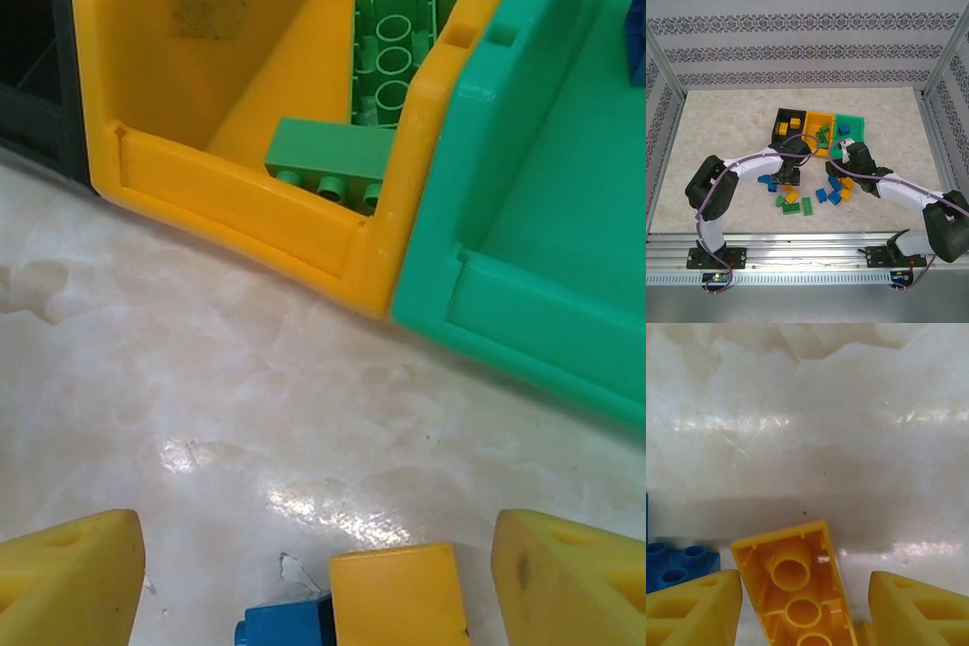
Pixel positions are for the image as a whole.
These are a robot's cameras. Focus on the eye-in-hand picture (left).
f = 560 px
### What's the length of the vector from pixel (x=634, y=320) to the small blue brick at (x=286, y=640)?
roughly 11.6cm

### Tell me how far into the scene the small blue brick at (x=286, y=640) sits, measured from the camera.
roughly 13.7cm

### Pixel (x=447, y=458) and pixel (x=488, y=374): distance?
roughly 3.1cm

